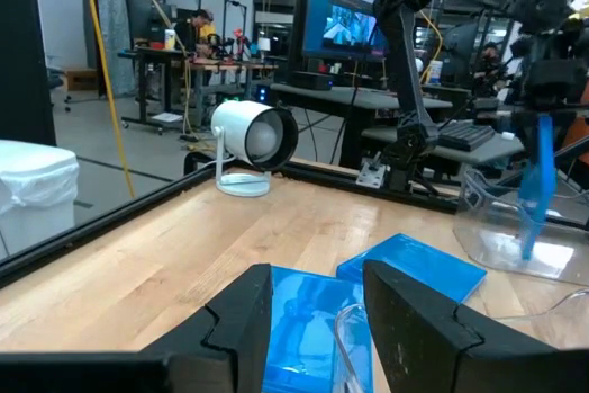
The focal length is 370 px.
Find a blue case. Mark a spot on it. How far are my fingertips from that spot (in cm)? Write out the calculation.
Where the fingertips would meet: at (315, 270), depth ≈ 11.0 cm
Blue case: at (452, 276), depth ≈ 48.1 cm
Forward = object depth − fingertip depth = 48.1 − 11.0 = 37.1 cm
Right of the fingertips ≈ 21.7 cm
Down from the fingertips ≈ 7.4 cm
Total distance = √(forward² + right² + down²) = √(37.1² + 21.7² + 7.4²) = 43.6 cm
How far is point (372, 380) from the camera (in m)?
0.32
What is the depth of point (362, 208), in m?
0.70
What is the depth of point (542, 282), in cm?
51.2
